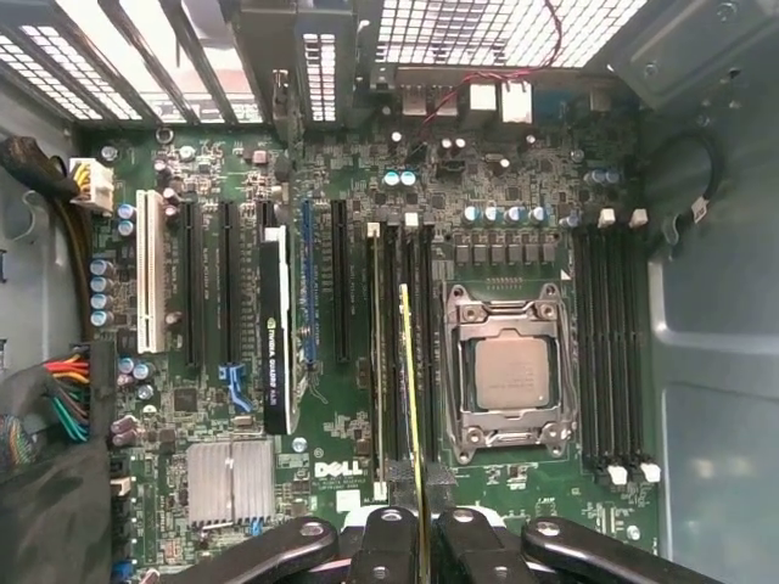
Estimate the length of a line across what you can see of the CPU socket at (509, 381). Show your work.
True size ≈ 8.4 cm
Edge pixels: (504, 300), (513, 446)
Size in pixels = √((513 − 504)² + (446 − 300)²) = 146 px
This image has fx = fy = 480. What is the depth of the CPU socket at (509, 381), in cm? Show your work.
Depth = focal length × true size / size in pixels = 480 × 8.4 / 146 = 27.6 cm
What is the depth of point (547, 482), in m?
0.283
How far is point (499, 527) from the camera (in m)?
0.115
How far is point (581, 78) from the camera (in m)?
0.265
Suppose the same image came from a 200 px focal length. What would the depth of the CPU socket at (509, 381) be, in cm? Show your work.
Depth = focal length × true size / size in pixels = 200 × 8.4 / 146 = 11.5 cm
